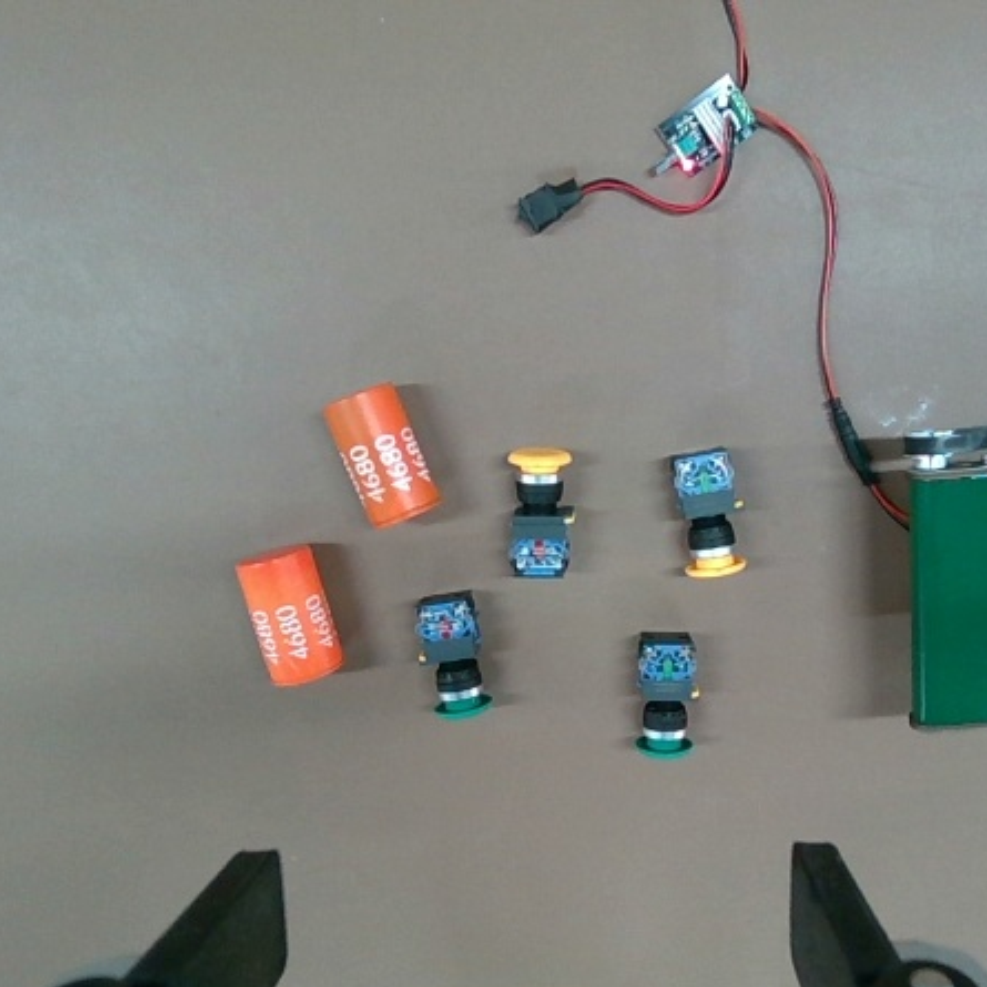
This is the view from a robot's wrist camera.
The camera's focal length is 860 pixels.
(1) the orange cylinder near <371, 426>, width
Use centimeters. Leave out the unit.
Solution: 4.3
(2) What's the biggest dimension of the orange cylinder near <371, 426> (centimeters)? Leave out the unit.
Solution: 7.8
